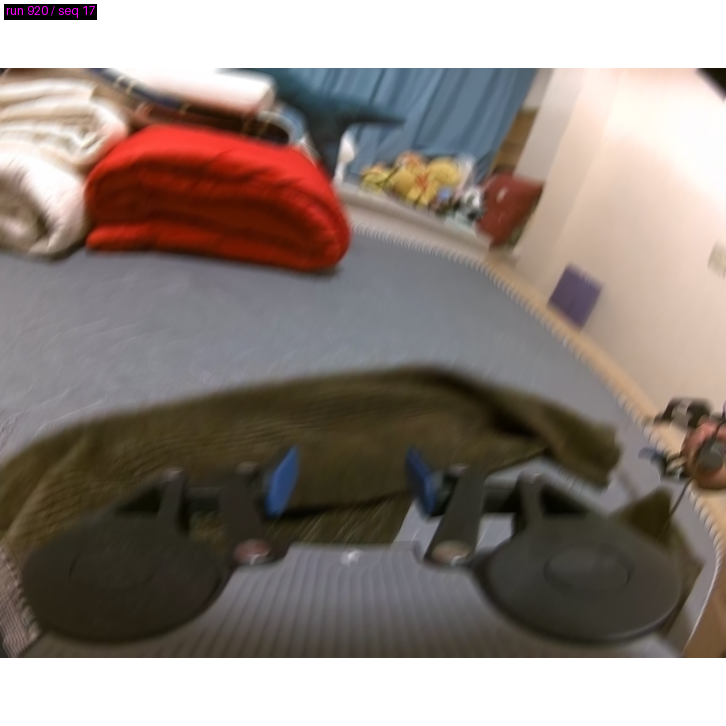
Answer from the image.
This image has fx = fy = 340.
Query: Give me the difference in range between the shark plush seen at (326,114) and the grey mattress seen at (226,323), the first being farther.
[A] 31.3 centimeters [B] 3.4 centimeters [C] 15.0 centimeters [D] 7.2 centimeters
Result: C
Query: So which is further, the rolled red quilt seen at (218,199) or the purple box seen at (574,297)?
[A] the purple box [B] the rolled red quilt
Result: A
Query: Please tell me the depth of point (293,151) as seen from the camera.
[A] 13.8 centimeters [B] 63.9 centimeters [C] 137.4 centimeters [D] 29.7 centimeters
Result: B
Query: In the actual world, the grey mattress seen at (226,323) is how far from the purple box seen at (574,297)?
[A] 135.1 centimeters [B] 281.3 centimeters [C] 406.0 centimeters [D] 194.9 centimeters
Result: A
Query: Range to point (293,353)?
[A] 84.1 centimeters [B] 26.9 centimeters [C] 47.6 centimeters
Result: C
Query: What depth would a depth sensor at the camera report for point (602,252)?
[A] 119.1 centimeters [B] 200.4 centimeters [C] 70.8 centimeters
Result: A
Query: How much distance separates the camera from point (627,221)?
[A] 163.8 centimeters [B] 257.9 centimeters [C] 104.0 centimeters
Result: C
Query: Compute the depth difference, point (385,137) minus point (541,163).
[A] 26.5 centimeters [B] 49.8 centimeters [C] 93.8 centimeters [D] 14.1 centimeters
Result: A
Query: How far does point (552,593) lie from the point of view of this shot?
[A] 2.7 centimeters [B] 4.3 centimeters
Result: B
